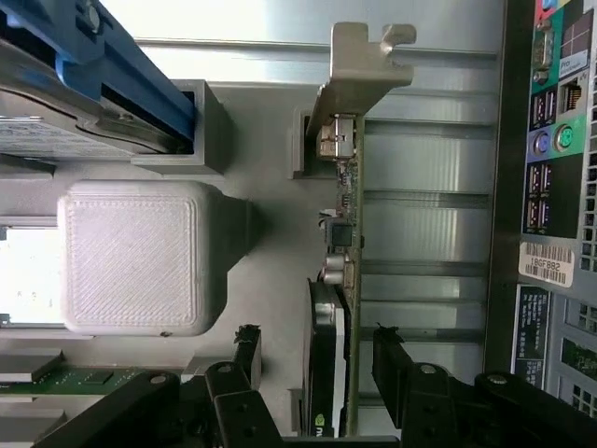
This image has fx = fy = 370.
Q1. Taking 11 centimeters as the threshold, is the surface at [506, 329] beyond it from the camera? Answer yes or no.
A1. yes

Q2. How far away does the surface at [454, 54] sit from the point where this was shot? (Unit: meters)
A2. approximately 0.203 meters

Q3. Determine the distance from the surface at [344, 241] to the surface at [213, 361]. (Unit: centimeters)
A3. approximately 11.5 centimeters

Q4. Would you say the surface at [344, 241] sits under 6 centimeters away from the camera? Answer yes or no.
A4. no

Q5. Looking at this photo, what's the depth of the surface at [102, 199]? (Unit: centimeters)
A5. approximately 6.3 centimeters

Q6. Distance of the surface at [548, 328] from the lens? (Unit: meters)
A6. approximately 0.199 meters

